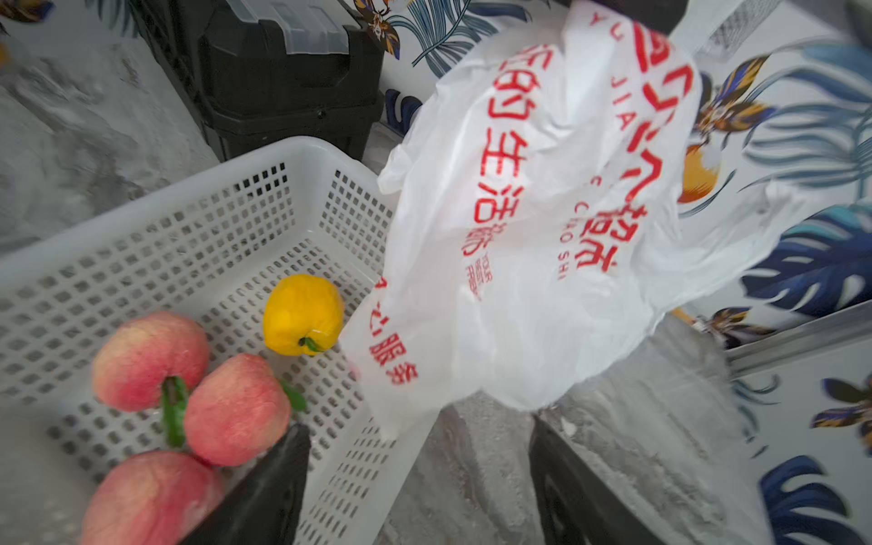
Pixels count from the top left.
Q: Find the gripper-frame vertical offset from the pointing axis to the basket located at x=141, y=227. (in millimeters) Number only. Positive means down.
A: -11
Q: I want to know how far the basket located at x=141, y=227 is from the camera. (in millimeters) Number only.
A: 228
Q: How big is the gap between the gripper tips and the yellow fruit located at x=303, y=314, in millimeters? Number only.
A: 206
